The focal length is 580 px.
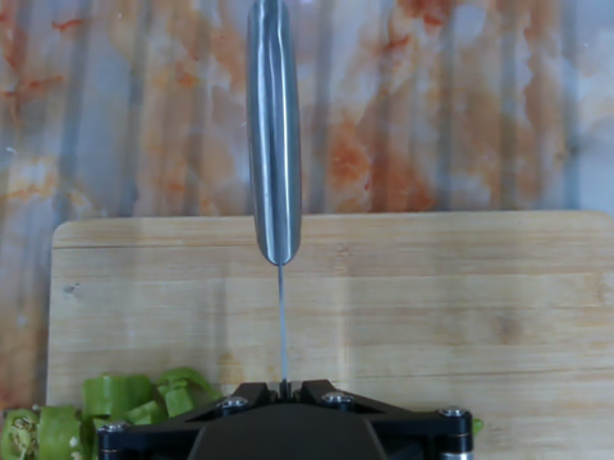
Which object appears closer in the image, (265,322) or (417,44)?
(265,322)

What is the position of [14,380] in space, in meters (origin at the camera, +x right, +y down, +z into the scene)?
(-0.178, 0.091, 0.347)

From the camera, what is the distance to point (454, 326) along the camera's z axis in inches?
13.50

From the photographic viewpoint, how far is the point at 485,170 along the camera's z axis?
0.375 meters

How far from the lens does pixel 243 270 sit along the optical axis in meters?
0.344

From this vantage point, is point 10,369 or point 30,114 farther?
point 30,114

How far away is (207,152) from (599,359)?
0.878 feet

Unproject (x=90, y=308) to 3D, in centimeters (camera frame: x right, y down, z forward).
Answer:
(-12.8, 4.6, 33.8)

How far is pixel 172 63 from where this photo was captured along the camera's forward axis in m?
0.381

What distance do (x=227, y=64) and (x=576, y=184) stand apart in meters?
0.238

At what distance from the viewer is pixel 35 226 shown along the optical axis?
36.2 centimetres

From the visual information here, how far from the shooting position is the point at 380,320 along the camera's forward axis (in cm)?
34.2

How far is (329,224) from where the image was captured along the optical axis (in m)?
0.351

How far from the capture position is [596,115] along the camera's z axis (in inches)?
15.06

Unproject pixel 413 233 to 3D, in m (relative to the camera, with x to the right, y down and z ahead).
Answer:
(0.065, 0.002, 0.351)

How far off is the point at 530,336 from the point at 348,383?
0.110 meters

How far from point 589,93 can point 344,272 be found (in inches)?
7.92

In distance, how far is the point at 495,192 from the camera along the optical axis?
1.224 feet

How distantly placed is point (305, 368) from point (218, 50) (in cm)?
21.3

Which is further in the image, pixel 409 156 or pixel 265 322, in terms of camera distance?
pixel 409 156

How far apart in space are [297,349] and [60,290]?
5.68 inches
